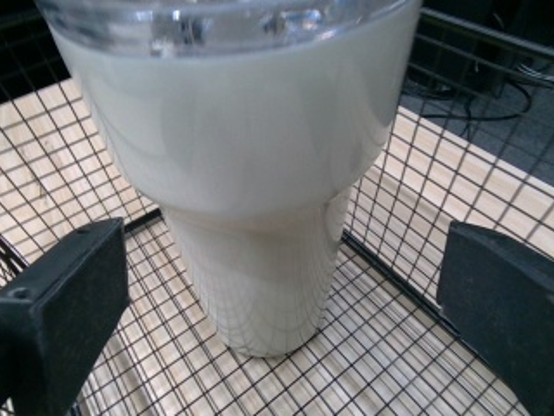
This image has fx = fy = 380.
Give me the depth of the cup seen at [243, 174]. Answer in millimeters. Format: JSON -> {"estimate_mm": 89}
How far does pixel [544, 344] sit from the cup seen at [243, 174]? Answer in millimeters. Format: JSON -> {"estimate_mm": 65}
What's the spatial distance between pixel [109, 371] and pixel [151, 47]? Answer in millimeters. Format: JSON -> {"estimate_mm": 210}
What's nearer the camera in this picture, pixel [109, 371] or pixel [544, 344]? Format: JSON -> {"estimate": "pixel [544, 344]"}
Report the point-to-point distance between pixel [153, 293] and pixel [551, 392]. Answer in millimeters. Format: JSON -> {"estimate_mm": 227}
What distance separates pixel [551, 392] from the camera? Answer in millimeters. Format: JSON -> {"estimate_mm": 67}
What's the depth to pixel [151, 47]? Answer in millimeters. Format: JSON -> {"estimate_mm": 69}
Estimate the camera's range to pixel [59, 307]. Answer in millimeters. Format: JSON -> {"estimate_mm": 61}
